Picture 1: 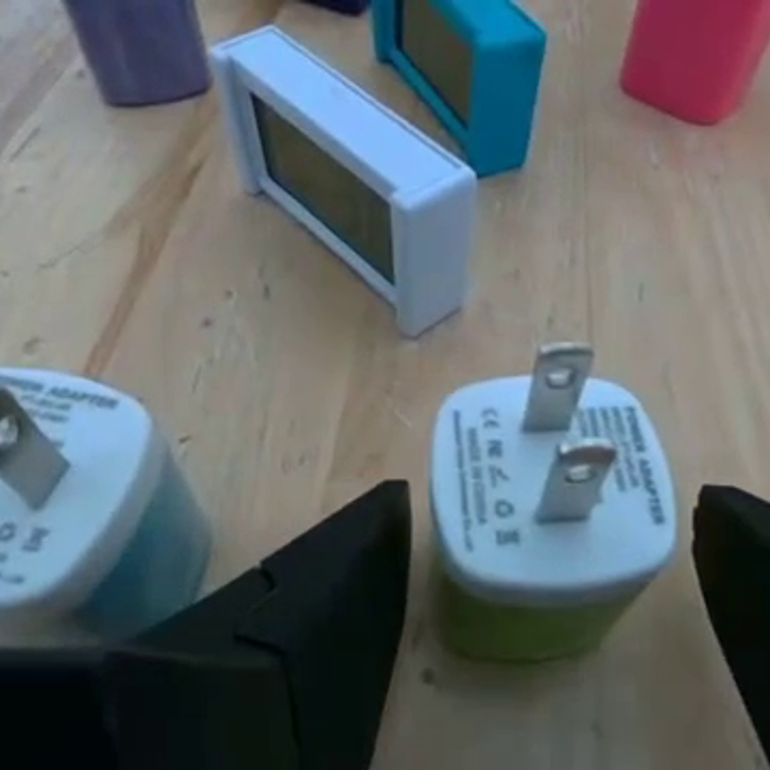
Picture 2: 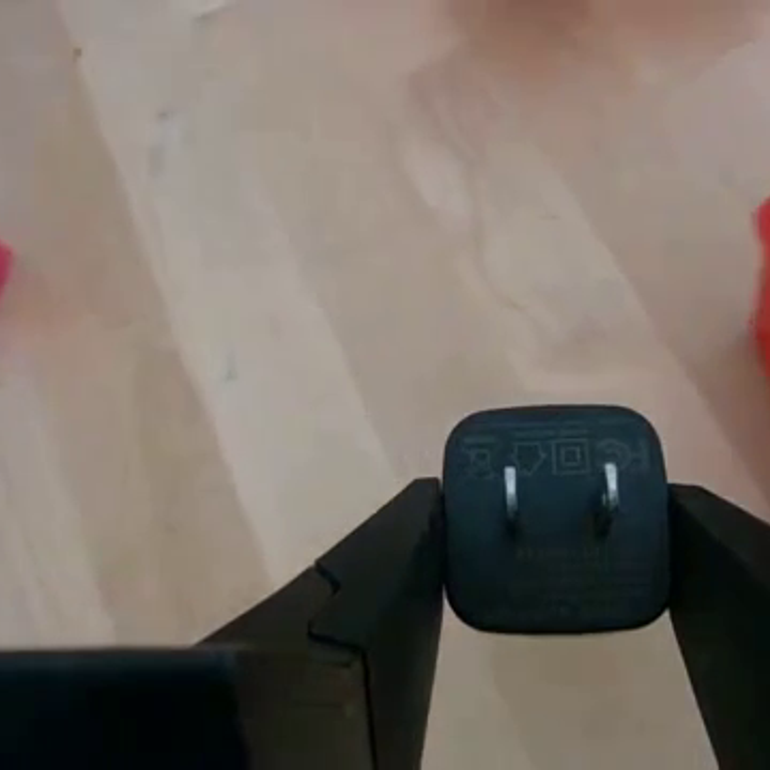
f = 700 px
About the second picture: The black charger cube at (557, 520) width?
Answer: Something like 2.9 centimetres.
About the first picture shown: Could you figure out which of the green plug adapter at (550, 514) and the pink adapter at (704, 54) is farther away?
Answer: My answer is the pink adapter.
